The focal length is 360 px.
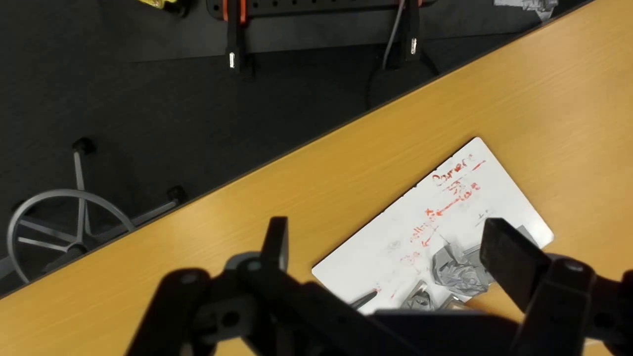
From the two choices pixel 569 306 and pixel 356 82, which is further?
pixel 356 82

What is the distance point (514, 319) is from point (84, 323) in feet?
2.20

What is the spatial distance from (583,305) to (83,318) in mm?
671

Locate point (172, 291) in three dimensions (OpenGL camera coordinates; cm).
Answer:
(-4.0, -3.1, -10.1)

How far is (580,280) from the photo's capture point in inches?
4.22

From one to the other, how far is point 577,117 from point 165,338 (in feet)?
1.82

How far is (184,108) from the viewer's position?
1.41 meters

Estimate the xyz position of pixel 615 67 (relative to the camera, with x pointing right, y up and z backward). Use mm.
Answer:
(376, 142, -458)

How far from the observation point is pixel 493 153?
0.49 metres

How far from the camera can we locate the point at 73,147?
4.673ft

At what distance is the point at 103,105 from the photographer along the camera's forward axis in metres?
1.41

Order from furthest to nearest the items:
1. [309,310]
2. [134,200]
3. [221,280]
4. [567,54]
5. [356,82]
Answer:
[134,200] → [356,82] → [567,54] → [221,280] → [309,310]

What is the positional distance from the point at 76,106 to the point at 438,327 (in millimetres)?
1674

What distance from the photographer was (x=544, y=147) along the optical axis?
48.8 cm

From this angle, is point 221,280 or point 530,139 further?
point 530,139

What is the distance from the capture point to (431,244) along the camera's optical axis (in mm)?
528

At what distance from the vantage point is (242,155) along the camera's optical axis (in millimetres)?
1461

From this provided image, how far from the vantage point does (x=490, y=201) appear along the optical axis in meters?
0.51

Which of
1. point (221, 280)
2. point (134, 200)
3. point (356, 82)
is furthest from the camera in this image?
point (134, 200)

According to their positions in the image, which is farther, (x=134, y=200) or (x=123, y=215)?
(x=134, y=200)

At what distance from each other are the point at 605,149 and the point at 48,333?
2.841ft

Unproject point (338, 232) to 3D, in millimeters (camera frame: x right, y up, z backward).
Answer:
(30, -76, -524)
